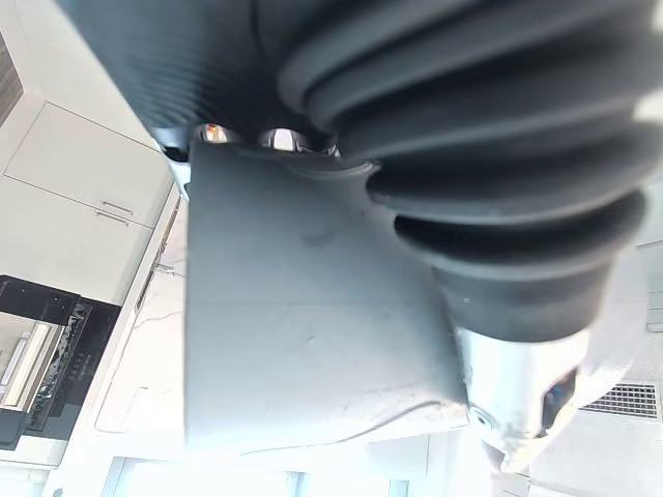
Query: How far do you reckon the surface at (265, 407) is from the surface at (450, 113)? Measure in inches. Roughly is fine. Number only.
Result: 3
Query: Estimate how far from the lens the surface at (268, 373) is. Measure in inches. Roughly is fine. Number only.
Result: 3
Query: Estimate the real-world distance between the surface at (465, 357) and the surface at (351, 168). Measure in inches. Roughly is fine. Number only.
Result: 2
Query: Need the farther of the surface at (450, 113) and the surface at (296, 303) from the camera.
Result: surface at (296, 303)
